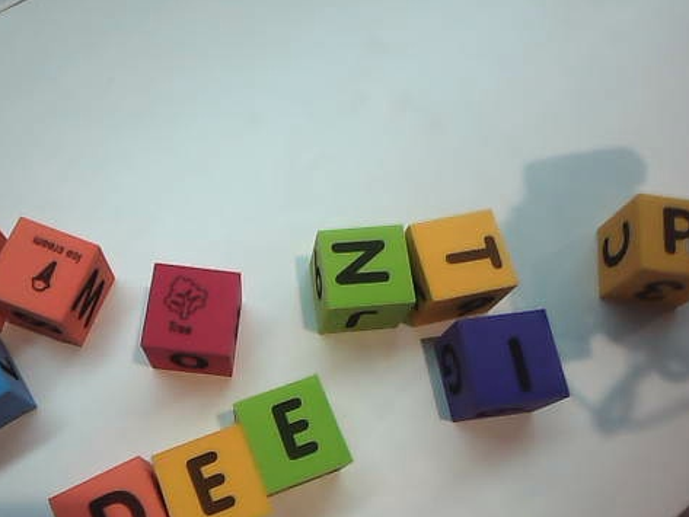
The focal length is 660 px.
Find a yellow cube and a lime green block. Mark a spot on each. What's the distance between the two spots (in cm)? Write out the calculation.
Yellow cube: at (209, 475), depth ≈ 34.3 cm
Lime green block: at (290, 424), depth ≈ 35.2 cm
Difference across the image ≈ 5.0 cm
Depth difference = 35.2 − 34.3 = 0.9 cm
Total distance = √(difference across the image² + depth difference²) = √(5.0² + 0.9²) = 5.1 cm
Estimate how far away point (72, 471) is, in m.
0.391
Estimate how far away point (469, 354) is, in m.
0.366
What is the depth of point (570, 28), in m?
0.497
